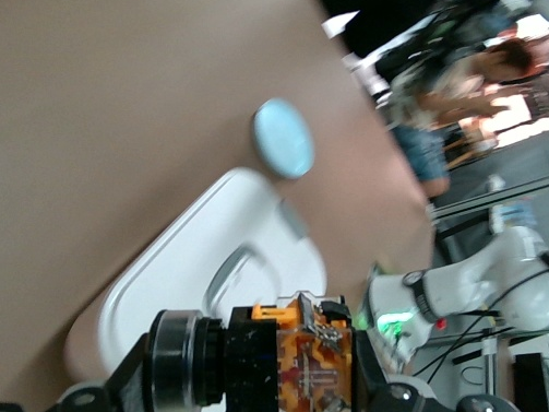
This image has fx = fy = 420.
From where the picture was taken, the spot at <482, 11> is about 47.9 cm away.
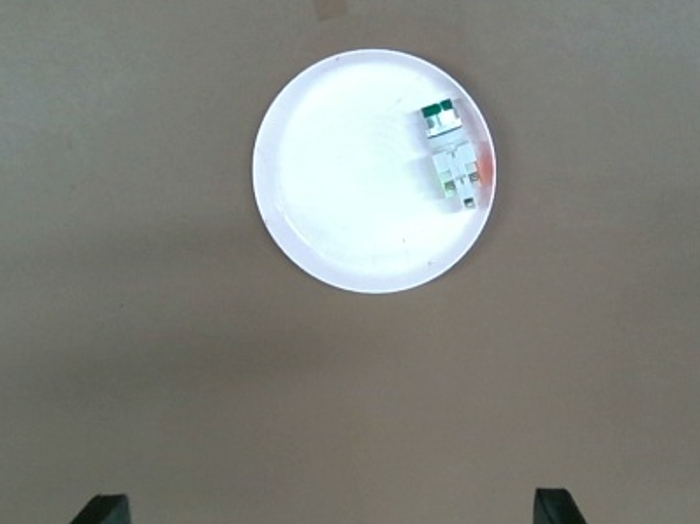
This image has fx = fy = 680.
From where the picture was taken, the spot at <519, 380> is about 55.9 cm away.
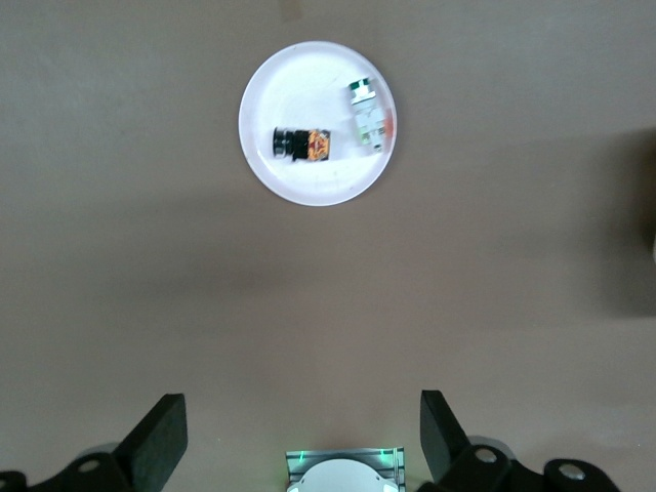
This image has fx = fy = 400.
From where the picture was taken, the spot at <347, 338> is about 57.5 cm away.
